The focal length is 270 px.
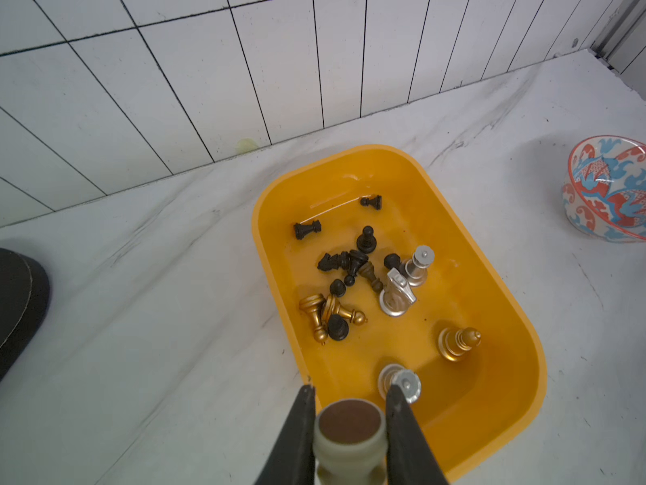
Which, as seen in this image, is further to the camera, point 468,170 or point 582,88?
point 582,88

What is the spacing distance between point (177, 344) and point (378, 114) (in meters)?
0.336

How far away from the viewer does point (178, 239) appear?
0.300 metres

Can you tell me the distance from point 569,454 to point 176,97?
473 millimetres

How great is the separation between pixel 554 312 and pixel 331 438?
0.926 feet

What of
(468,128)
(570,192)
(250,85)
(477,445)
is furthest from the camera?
(468,128)

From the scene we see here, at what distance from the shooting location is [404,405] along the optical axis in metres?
0.081

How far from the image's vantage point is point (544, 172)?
1.017 feet

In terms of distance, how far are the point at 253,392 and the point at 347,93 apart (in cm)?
33.8

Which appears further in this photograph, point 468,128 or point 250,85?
point 468,128

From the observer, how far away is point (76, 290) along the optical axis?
0.283 meters

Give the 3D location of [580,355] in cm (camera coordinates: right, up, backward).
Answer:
(23.7, -9.7, -23.0)

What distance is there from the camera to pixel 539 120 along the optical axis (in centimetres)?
34.3

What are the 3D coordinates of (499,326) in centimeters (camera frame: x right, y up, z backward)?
(14.2, -6.3, -20.7)

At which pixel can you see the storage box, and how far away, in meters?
(502,390), 0.193 meters

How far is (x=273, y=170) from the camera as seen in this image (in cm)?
33.0

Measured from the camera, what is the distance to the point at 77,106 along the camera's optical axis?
0.278 metres

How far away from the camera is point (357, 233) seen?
0.288m
